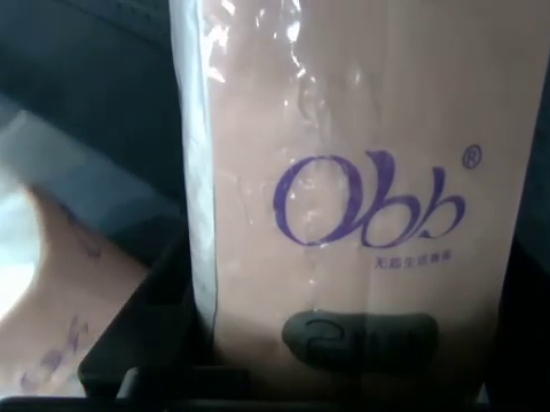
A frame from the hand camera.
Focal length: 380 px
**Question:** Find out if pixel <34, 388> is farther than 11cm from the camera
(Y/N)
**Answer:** Y

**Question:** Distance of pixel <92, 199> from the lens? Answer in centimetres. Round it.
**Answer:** 40

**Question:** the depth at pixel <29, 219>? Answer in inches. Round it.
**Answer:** 5

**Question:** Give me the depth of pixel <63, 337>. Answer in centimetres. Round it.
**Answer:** 15

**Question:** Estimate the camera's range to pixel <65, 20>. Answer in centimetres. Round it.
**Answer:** 58

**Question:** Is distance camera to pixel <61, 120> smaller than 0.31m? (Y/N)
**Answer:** N

